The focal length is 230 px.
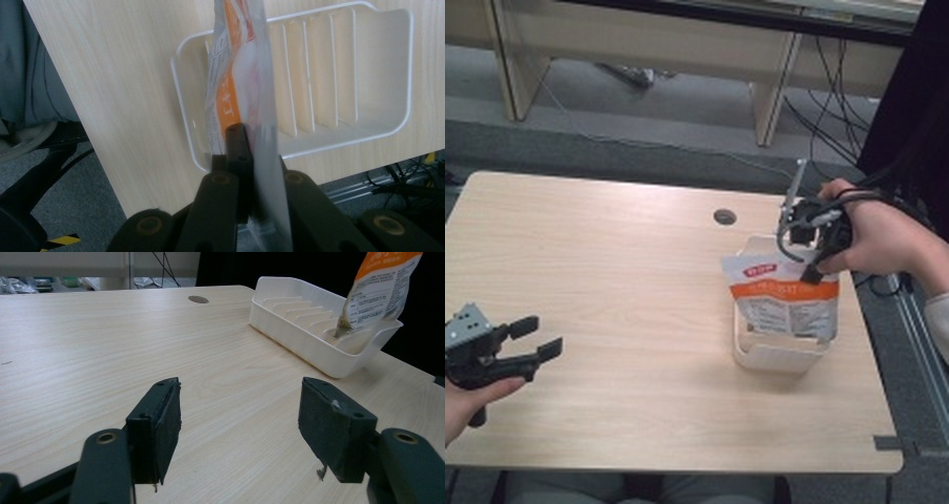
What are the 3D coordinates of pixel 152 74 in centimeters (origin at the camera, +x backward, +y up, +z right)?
(-30.0, 6.7, -9.1)

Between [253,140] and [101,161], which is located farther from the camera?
[101,161]

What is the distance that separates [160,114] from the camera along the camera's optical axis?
315 mm

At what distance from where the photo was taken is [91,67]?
0.290 meters

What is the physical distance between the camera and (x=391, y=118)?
0.837 ft

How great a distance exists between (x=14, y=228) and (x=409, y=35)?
467 millimetres

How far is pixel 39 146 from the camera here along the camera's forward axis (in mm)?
445

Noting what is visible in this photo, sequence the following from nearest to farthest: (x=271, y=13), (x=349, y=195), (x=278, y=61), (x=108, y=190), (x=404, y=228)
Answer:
(x=404, y=228), (x=278, y=61), (x=271, y=13), (x=108, y=190), (x=349, y=195)

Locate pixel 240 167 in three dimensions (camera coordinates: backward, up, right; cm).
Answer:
(-8.2, -1.5, 0.7)

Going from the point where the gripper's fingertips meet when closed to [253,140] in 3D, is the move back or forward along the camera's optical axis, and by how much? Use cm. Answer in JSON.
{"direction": "back", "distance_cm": 2.8}

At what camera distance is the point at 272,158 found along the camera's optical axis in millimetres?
69

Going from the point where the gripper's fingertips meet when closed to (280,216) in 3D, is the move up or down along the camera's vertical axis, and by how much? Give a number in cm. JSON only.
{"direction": "down", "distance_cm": 1.9}

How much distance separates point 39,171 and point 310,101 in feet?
1.677

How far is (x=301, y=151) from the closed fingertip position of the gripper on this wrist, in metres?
0.159

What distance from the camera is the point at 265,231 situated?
0.241 ft

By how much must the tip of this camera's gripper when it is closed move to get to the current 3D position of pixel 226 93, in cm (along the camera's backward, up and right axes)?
(-2.0, 2.5, -0.6)

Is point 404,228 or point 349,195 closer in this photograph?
point 404,228

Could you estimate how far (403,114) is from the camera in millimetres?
246

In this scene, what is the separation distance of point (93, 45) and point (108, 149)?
140 mm

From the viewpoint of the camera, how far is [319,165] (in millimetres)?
361

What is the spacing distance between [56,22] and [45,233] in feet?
0.855

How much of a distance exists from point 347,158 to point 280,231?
35.1 cm

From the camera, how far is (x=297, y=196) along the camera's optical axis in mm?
65

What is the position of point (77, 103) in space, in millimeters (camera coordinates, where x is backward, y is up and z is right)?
(-301, 30, -191)

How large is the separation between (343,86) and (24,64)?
427mm

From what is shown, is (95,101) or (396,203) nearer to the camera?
(95,101)

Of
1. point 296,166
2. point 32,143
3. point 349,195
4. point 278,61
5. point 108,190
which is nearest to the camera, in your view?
point 278,61
